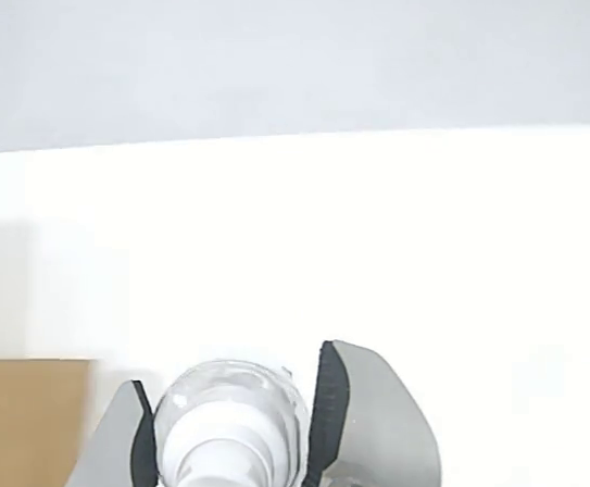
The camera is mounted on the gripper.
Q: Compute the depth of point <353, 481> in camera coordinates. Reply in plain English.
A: From the viewpoint of this photo, point <353, 481> is 84 mm away.
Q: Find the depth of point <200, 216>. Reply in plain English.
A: The distance between the camera and point <200, 216> comes out to 420 mm.
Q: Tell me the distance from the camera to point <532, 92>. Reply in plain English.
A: The range from the camera to point <532, 92> is 1160 mm.
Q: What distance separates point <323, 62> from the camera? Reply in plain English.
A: The distance between the lens and point <323, 62> is 1227 mm.
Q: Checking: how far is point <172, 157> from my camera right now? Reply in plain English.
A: The distance between the camera and point <172, 157> comes out to 441 mm.
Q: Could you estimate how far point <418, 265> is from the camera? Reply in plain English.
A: Point <418, 265> is at a depth of 394 mm.
